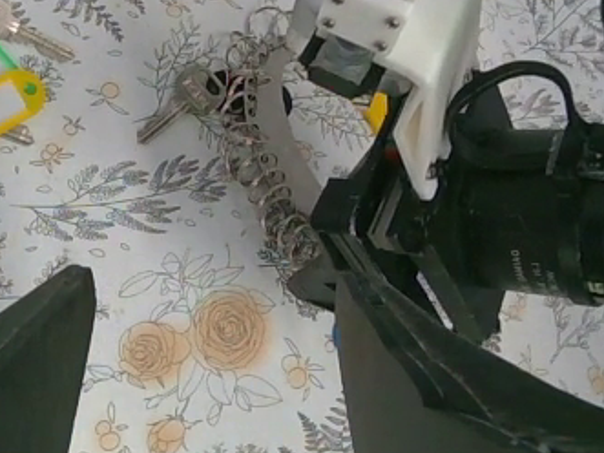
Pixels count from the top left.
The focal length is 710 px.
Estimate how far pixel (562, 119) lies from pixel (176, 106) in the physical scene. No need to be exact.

approx 27 cm

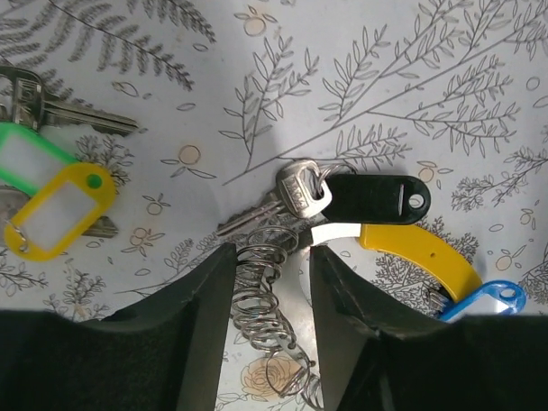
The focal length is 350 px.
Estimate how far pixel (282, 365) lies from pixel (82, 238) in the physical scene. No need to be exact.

approx 12 cm

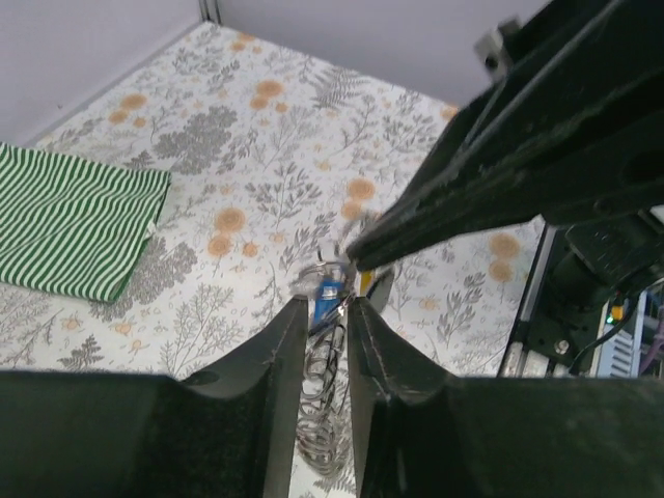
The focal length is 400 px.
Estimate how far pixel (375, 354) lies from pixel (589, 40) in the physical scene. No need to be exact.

approx 9 cm

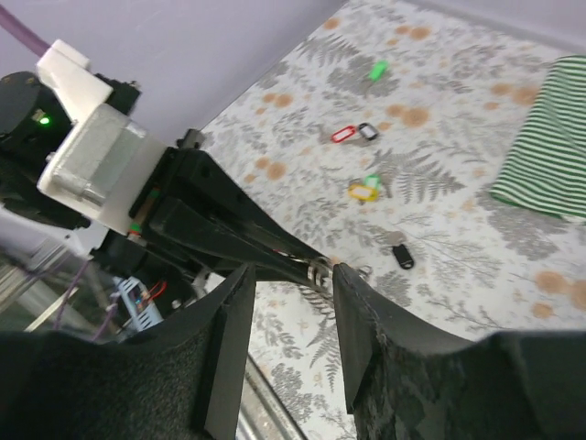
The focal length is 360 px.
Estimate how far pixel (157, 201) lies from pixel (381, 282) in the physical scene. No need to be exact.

approx 38 cm

